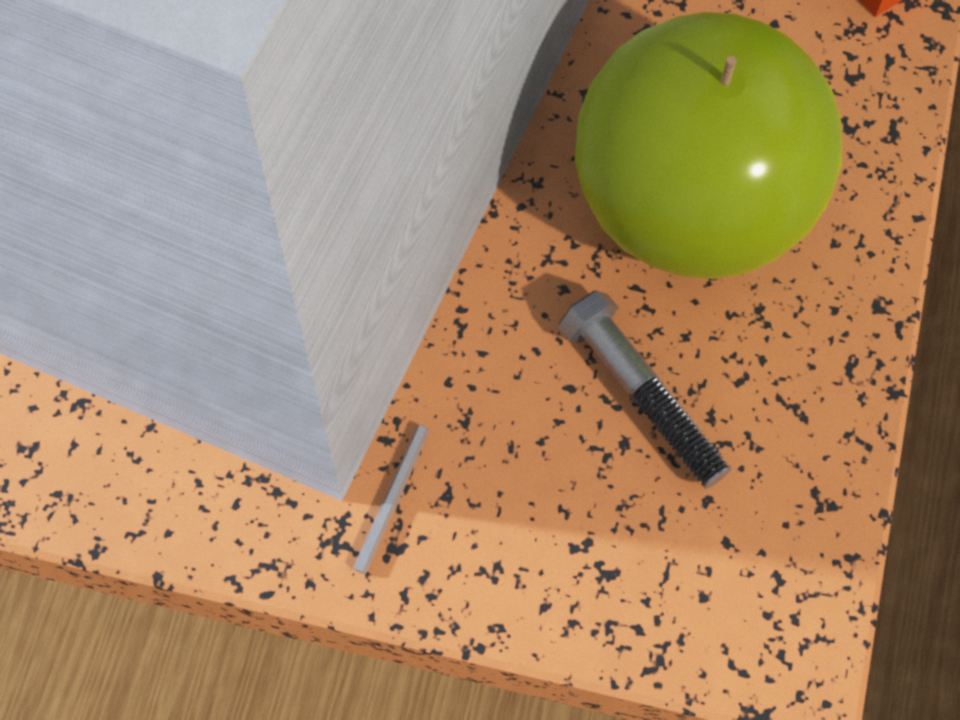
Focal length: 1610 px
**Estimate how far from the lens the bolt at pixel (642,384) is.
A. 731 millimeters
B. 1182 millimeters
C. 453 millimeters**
C

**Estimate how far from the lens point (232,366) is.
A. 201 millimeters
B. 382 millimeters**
B

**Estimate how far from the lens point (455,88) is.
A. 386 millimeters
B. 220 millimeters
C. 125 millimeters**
A

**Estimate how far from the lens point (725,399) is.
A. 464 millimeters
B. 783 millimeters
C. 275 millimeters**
A

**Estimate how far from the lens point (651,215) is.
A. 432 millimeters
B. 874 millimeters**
A

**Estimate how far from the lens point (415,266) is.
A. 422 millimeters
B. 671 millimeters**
A

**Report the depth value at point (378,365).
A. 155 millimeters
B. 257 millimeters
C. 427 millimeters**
C

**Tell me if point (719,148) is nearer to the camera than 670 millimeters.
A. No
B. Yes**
B

